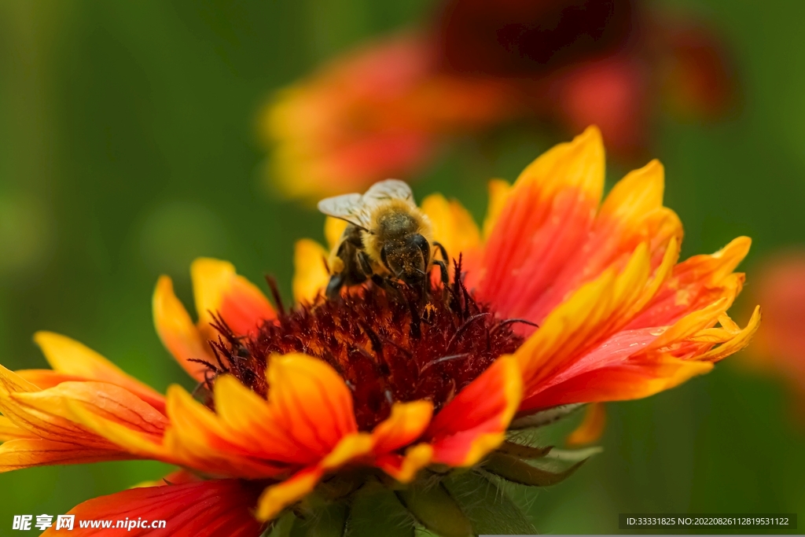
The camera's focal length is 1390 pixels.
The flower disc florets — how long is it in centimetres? 2.4 centimetres
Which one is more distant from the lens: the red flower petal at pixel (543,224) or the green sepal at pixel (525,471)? The red flower petal
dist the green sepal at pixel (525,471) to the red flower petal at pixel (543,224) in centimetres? 3.1 centimetres
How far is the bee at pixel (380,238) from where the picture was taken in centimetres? 11.5 centimetres
